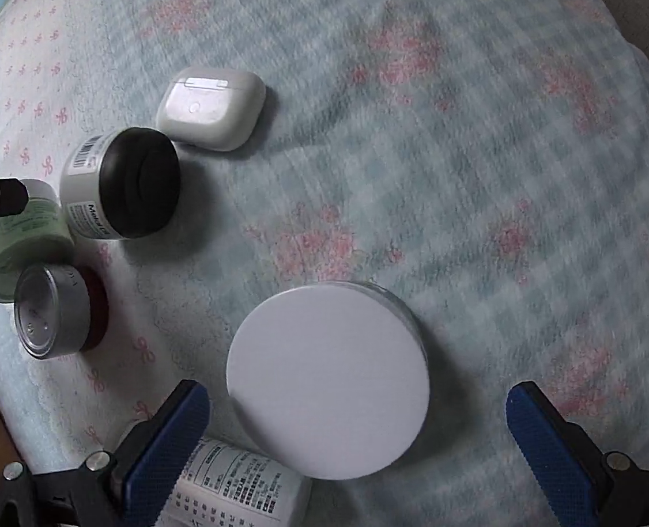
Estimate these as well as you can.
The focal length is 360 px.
Operator: Tell me: the point at 104,399 or the white disc located at 329,380, which is nearer the camera?
Robot: the white disc located at 329,380
Operator: Is the point at 414,160 in excess of 30 centimeters from the lens? Yes or no?
Robot: no
Operator: Tell me how far into the scene the point at 221,265 sits, measured from the camera.
Robot: 16.5 centimeters
Operator: Judging by depth only, is the point at 382,400 nearer to the viewer than the point at 328,60? Yes or no?
Robot: yes
Operator: I need the actual distance from the point at 360,55 to the white disc located at 329,380, not the on-screen one.
Robot: 15.2 centimeters
Operator: Give the depth of the point at 469,519 relative to the camera.
Robot: 13.5 centimeters
Operator: Between the point at 104,399 and the point at 469,519, how far is it?
Robot: 21.8 centimeters
Operator: The point at 360,55 — depth?
Robot: 15.7 centimeters
